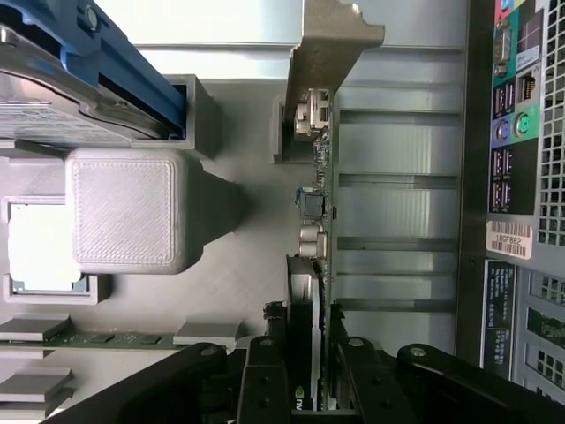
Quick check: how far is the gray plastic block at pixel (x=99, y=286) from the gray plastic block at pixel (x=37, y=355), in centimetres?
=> 4.9
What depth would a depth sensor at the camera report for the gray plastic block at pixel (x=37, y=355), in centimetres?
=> 19.5
